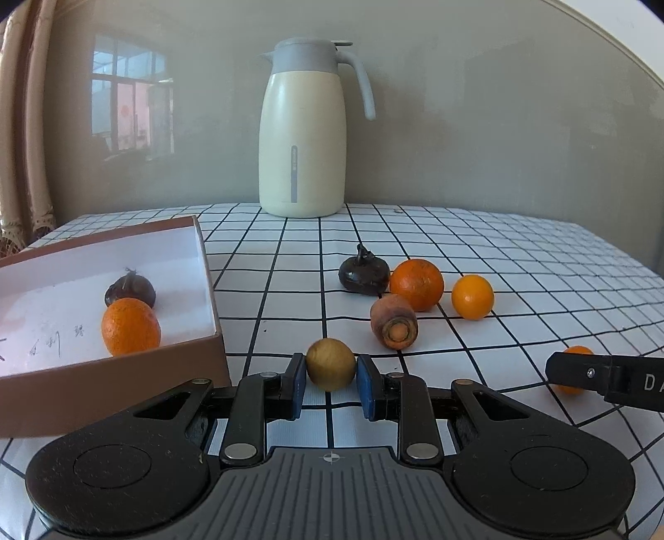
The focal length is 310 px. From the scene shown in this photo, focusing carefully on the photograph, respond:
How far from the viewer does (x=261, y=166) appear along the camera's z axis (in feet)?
1.39

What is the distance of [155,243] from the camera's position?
0.28 m

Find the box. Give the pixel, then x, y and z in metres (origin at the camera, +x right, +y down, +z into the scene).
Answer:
[124,366], at (-0.090, 0.035, 0.110)

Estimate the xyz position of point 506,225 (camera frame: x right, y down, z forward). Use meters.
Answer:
(0.305, -0.107, 0.479)

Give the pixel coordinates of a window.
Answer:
[128,91]

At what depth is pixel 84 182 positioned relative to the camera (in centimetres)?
48.0

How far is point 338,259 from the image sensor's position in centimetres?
31.8

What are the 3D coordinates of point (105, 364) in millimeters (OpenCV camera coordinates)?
(-98, 34, 105)

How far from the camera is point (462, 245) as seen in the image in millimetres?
371

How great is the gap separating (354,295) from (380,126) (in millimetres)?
378

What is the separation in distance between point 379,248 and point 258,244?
13.9 cm

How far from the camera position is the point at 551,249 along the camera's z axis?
0.39 metres

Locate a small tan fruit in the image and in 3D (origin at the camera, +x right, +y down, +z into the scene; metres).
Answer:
(330,369), at (-0.001, 0.038, 0.139)

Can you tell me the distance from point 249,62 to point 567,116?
26.52 inches

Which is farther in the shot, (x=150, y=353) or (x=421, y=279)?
(x=421, y=279)

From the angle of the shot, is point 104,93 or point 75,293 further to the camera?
point 104,93

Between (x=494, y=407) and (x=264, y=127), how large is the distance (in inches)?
17.16

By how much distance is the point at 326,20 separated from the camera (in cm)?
39.4

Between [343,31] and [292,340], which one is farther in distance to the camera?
[343,31]

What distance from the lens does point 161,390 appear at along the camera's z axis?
0.408ft
